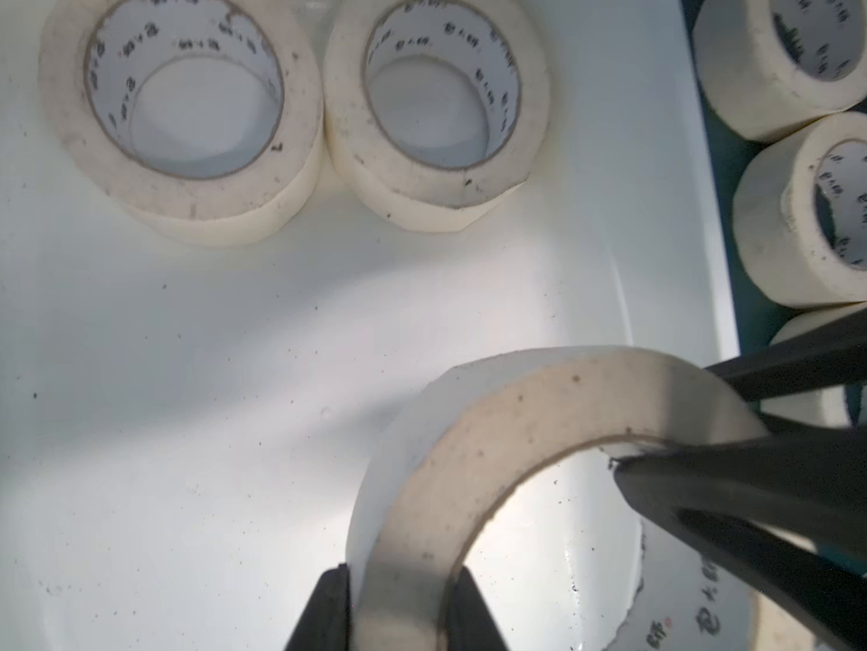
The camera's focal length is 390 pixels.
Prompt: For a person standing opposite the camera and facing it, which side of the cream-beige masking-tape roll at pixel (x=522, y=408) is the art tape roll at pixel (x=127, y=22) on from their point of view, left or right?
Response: right

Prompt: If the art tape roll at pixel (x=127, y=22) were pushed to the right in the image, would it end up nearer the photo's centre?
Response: yes

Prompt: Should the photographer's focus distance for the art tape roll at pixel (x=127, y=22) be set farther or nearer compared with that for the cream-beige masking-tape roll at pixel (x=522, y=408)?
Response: farther

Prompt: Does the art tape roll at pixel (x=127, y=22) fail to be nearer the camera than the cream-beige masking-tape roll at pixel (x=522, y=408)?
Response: yes

